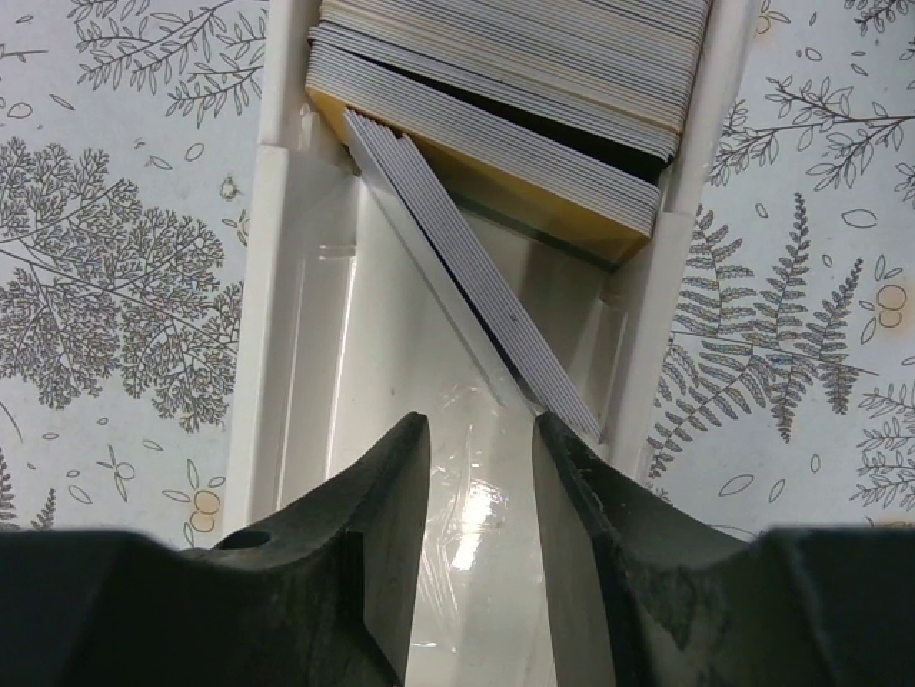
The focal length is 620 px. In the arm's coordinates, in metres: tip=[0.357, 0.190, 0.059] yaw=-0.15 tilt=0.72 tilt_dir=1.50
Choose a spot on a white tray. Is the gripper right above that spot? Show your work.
White tray: pixel (353, 357)
Spot straight below the gripper: (493, 384)
Gap right in the picture ≈ -0.047 m
Gap up in the picture ≈ 0.008 m
Picture right, in the arm's axes = (cos(yaw), sin(yaw)) = (cos(-0.15), sin(-0.15)) = (0.989, -0.149)
Picture up, in the arm's axes = (-sin(yaw), cos(yaw)) = (0.149, 0.989)
Move = gap right * picture right + gap up * picture up = -0.047 * (0.989, -0.149) + 0.008 * (0.149, 0.989) = (-0.045, 0.015) m
Goal = tip + move = (0.357, 0.190) + (-0.045, 0.015) = (0.312, 0.205) m
Length of the move = sqrt((-0.045)^2 + 0.015^2) = 0.047 m
Lined up (within 0.02 m)? 0.047 >= 0.02, so no
